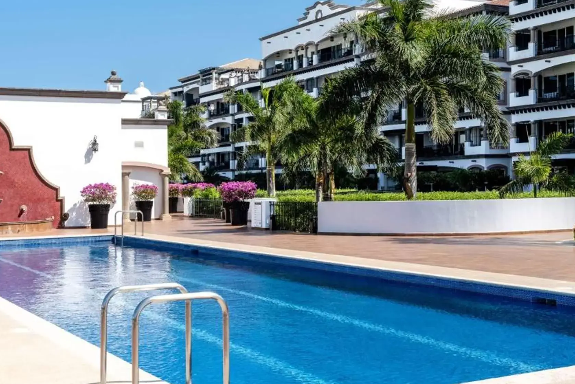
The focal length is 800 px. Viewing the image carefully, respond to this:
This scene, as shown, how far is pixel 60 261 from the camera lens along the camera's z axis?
1899 centimetres

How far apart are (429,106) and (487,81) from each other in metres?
2.02

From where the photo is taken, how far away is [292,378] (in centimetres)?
808

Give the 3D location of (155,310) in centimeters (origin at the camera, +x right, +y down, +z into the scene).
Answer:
(-196, 176, 1190)

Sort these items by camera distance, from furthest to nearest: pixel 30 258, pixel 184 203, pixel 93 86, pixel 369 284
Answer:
pixel 184 203
pixel 93 86
pixel 30 258
pixel 369 284

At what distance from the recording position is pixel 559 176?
31.0 m

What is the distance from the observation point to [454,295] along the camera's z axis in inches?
471

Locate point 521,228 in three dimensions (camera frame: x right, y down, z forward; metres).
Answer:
(6.76, 1.06, 22.88)

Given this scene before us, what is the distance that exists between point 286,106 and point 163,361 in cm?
2622

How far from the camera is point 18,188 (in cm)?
2725

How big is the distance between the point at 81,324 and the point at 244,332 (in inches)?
88.8

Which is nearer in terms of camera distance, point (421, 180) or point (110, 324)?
point (110, 324)

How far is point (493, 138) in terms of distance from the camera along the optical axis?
23207mm

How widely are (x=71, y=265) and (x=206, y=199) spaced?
17.4 meters

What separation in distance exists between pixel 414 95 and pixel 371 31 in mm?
2213

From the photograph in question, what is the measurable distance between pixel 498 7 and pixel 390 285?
146 feet

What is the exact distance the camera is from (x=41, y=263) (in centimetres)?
1864

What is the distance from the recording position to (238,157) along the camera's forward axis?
75756 mm

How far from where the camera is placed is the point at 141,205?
31697mm

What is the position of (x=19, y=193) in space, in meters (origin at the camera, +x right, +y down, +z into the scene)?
(-9.12, 0.04, 27.26)

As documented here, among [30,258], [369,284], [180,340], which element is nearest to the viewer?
[180,340]

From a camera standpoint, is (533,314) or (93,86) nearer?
(533,314)

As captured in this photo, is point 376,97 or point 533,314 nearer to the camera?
point 533,314
